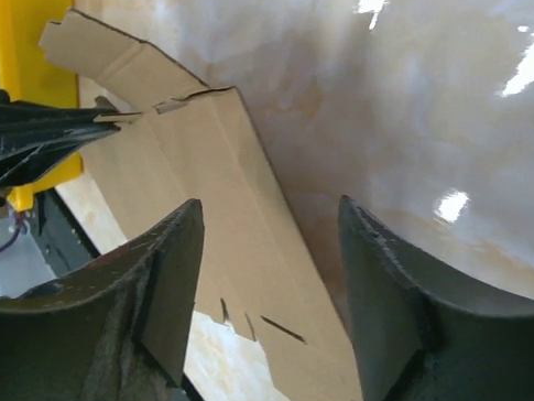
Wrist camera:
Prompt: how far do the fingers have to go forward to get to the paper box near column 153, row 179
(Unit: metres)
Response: Approximately 0.075 metres.

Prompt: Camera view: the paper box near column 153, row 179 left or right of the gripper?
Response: Going by the photo, left.

